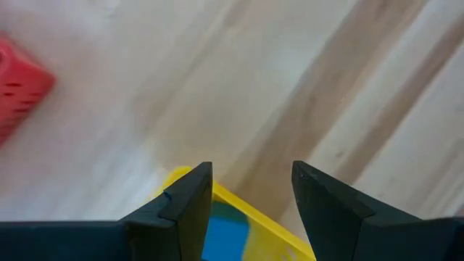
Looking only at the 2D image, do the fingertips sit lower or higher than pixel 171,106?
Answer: lower
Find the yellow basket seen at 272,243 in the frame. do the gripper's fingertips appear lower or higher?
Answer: higher
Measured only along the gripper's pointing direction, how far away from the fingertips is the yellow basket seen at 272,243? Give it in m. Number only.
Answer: 0.047
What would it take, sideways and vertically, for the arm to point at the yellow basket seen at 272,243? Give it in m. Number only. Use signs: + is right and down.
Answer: [0.021, 0.090]
